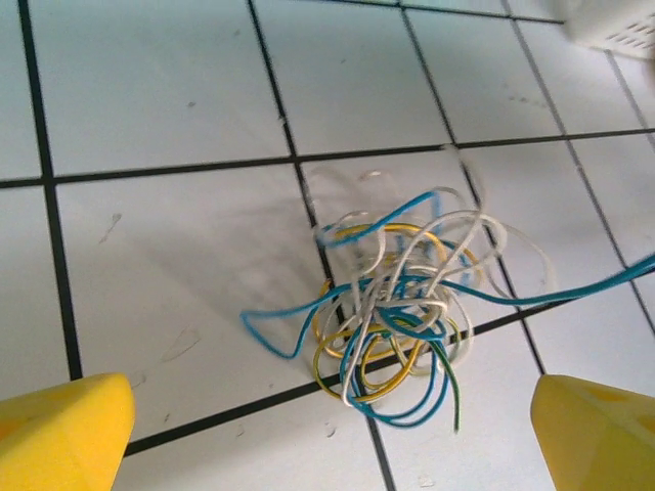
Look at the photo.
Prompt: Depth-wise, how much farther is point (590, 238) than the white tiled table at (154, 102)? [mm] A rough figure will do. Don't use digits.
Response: Seventy-six millimetres

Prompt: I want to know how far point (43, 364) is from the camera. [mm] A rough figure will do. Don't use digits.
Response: One hundred thirty-two millimetres

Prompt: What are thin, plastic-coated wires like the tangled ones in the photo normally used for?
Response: They are normally used to carry electricity or signals between electrical parts.

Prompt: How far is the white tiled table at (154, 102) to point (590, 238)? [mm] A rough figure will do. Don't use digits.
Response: Two hundred fifty-eight millimetres

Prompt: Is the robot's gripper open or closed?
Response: It is open.

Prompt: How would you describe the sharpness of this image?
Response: The image is somewhat soft and grainy, with blur in places.

